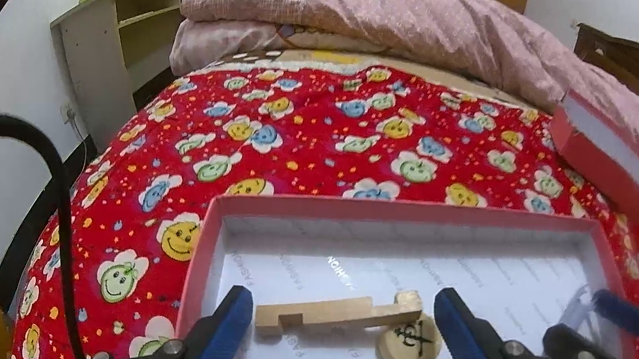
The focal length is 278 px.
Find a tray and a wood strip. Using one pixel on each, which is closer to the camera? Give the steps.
Tray: pixel (398, 207), depth ~ 14.3 cm
Wood strip: pixel (328, 314), depth ~ 11.8 cm
Depths: 11.8 < 14.3
Answer: wood strip
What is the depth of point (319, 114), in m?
0.271
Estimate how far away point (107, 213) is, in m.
0.156
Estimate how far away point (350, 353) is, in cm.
12.3
